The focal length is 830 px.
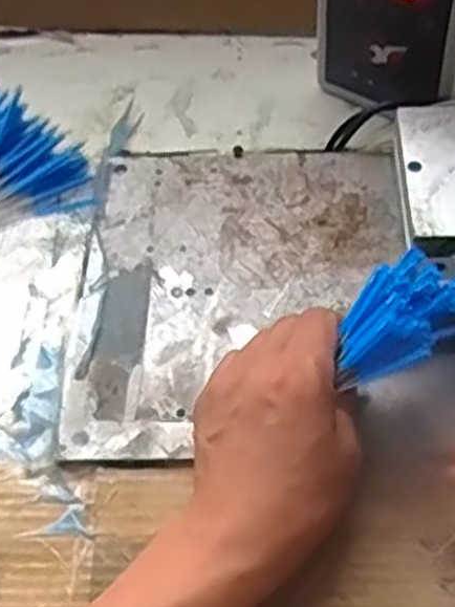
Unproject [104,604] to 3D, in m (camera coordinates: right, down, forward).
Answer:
(-0.054, 0.132, 0.374)

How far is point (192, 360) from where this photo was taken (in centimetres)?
48.6

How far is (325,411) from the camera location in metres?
0.387

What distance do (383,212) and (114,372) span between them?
0.664ft

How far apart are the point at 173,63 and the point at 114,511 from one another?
375 millimetres

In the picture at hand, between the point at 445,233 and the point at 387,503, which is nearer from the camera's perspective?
the point at 387,503

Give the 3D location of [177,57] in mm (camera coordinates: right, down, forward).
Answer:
(-40, -200, 670)

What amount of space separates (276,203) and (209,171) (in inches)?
2.22

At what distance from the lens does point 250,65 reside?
653mm

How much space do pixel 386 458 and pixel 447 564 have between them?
0.063m

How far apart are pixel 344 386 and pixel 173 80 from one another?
0.343 metres

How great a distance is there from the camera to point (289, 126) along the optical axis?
609 millimetres

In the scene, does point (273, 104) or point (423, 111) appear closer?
point (423, 111)

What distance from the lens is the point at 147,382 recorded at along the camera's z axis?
1.575 ft

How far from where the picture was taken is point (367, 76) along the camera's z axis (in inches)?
23.22

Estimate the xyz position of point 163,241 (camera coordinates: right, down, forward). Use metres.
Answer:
(-0.042, -0.040, 0.540)

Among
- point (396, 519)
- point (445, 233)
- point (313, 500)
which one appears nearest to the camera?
point (313, 500)

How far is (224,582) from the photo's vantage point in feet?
1.199

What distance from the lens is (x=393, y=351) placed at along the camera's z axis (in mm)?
388

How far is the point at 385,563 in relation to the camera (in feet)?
1.361

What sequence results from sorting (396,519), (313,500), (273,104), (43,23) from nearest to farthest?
1. (313,500)
2. (396,519)
3. (273,104)
4. (43,23)

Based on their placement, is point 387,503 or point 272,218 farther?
point 272,218

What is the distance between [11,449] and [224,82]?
0.326 metres
